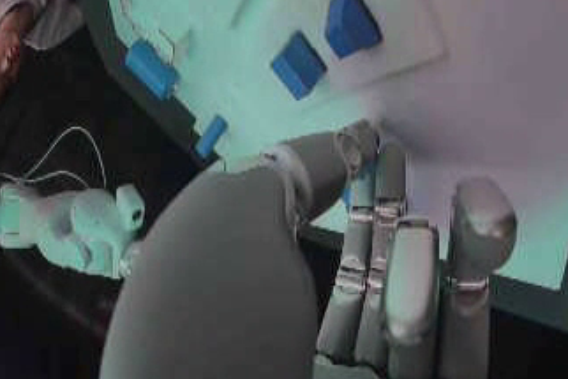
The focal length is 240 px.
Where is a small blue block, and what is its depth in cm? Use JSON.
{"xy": [297, 66], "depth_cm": 10.3}
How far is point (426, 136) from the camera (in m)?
0.112
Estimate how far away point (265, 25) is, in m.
0.113
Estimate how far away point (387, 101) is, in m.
0.111
